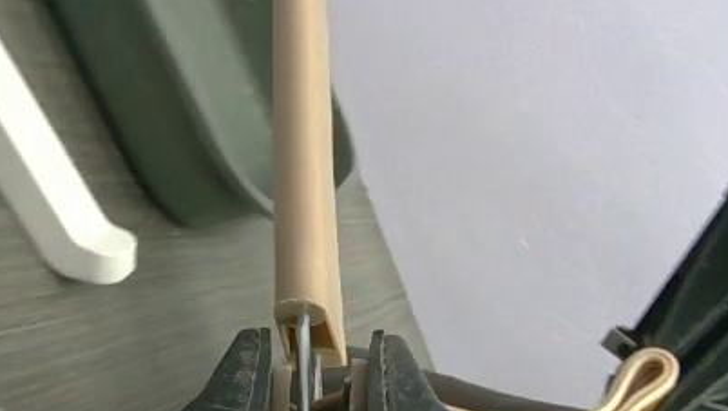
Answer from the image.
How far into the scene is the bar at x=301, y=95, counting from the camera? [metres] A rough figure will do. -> 0.17
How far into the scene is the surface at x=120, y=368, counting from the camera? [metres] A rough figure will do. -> 0.35
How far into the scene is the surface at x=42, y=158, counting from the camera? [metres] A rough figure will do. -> 0.33
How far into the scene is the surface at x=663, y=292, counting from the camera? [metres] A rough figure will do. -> 0.32
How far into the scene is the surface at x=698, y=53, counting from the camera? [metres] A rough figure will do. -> 0.81
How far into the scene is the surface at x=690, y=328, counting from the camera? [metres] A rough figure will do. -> 0.28
